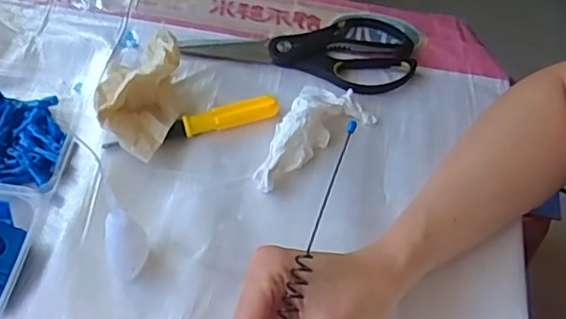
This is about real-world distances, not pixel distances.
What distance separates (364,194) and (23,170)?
10.45 inches

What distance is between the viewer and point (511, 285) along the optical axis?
1.359 ft

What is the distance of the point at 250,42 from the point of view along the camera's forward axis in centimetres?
54.4

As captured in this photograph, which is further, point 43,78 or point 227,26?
point 227,26

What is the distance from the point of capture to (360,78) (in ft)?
1.725

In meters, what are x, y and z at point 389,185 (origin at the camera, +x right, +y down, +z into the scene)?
(0.086, 0.021, 0.465)

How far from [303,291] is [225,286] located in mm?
90

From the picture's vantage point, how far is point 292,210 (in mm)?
443

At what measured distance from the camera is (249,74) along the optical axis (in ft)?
1.717

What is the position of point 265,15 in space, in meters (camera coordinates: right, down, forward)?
(-0.017, -0.144, 0.575)

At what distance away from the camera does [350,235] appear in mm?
437

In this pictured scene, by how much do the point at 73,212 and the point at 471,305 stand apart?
0.301m

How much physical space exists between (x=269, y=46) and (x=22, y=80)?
21.8cm

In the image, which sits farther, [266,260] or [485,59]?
[485,59]

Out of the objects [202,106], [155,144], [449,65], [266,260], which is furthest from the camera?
[449,65]

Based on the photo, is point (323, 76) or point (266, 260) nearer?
point (266, 260)

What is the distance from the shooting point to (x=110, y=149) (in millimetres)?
459

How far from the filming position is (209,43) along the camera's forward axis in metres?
0.538

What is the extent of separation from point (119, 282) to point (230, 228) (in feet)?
0.290

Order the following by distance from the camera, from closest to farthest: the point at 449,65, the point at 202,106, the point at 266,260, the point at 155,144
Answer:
the point at 266,260 → the point at 155,144 → the point at 202,106 → the point at 449,65

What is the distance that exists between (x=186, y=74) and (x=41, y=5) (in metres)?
0.174

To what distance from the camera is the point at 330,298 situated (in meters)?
0.336

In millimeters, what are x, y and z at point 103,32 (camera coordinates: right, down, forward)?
(-174, -123, 555)
